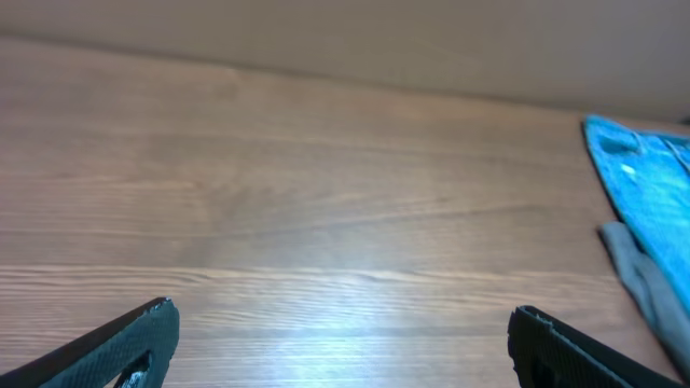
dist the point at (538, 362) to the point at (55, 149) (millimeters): 574
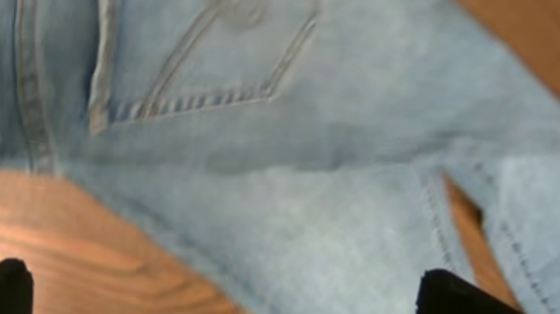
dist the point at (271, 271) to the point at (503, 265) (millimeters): 298
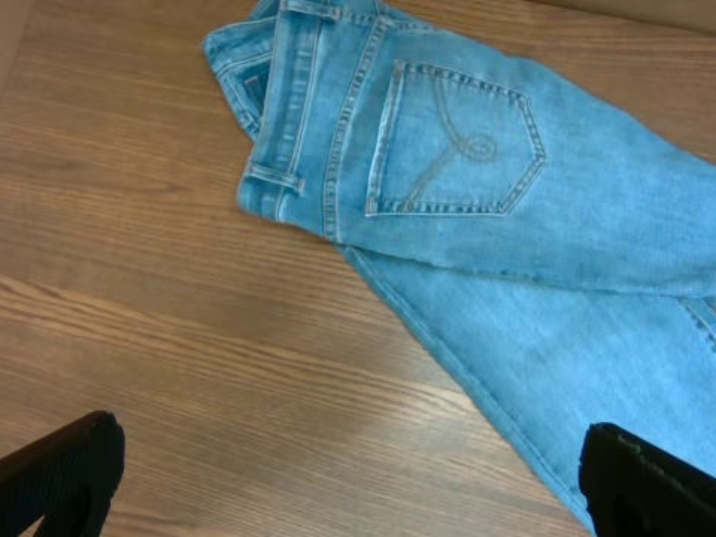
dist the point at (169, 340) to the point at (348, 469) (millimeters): 194
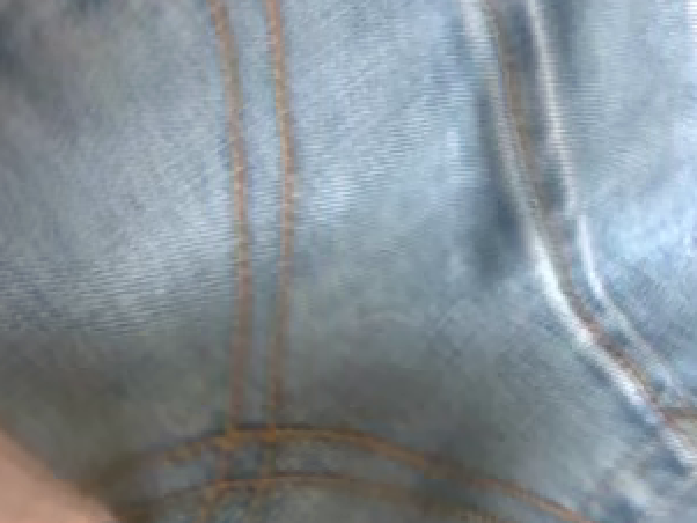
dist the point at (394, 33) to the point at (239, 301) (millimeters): 68
